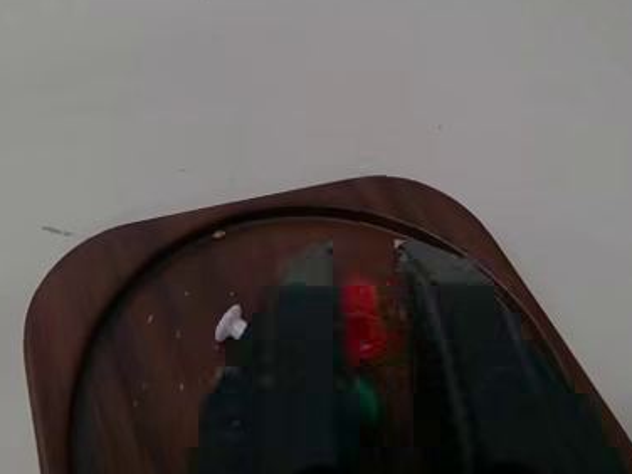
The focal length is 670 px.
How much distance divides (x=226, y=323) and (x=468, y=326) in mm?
59

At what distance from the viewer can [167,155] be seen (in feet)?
0.51

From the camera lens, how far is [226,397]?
6.7cm

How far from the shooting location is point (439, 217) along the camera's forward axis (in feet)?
0.47

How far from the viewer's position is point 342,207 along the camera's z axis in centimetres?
13.8

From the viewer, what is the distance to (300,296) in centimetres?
8.0

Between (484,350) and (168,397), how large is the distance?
6.0 centimetres

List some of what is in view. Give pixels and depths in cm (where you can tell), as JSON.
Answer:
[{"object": "white pin", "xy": [231, 328], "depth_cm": 11.9}, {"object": "red pin", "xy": [360, 321]}]

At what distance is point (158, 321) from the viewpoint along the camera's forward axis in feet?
0.39

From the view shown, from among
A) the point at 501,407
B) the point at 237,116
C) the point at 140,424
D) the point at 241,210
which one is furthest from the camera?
the point at 237,116

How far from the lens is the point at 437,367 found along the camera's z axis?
6.9 cm

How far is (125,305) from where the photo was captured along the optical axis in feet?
0.39

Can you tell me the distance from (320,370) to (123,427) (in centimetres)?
5.3

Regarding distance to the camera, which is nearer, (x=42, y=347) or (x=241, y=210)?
(x=42, y=347)

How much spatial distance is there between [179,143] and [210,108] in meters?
0.01

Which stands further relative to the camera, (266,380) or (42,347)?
(42,347)

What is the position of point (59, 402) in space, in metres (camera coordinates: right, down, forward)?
(-0.041, 0.026, 0.105)

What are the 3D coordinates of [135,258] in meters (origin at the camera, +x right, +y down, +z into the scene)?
(-0.034, 0.004, 0.123)
